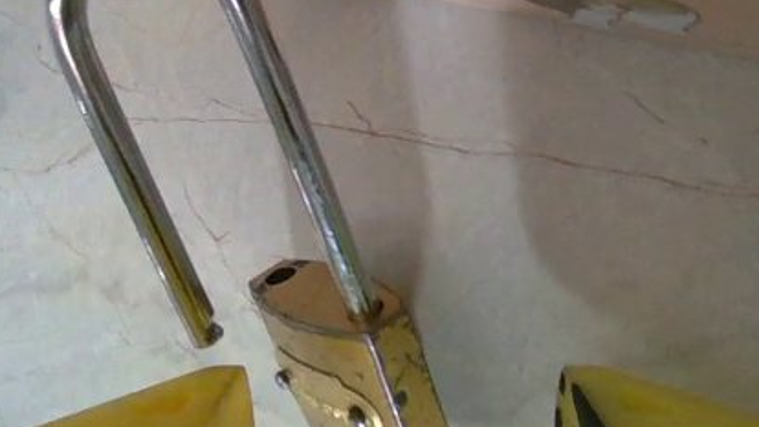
**Where is the brass padlock at column 354, row 394 relative to my fingertips, in my own frame (mm)? Use signs: + is right and down and forward.**
-6, -1, 1

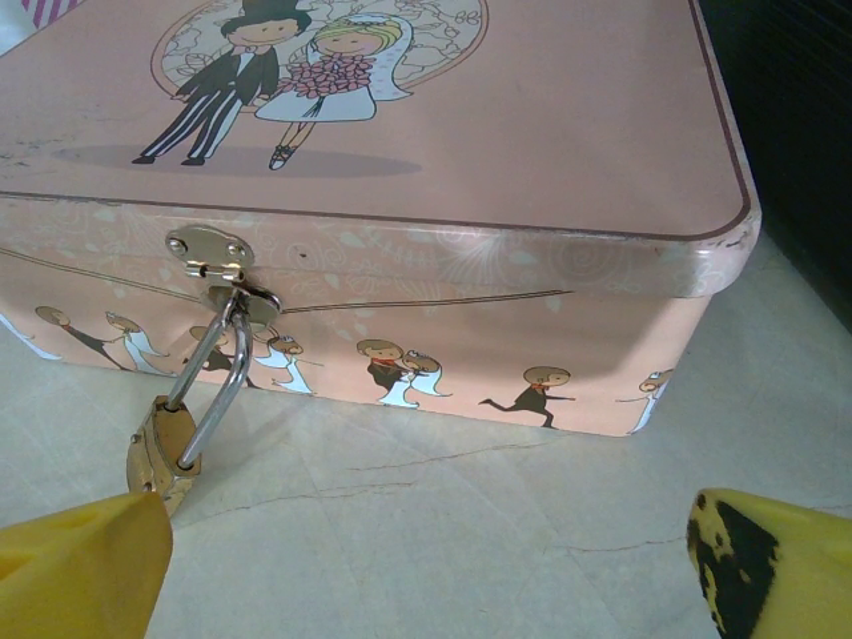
**Where is the pink tin at column 439, row 148 relative to my fingertips, in my own frame (mm)? Count right and down and forward as positive.**
3, -54, 67

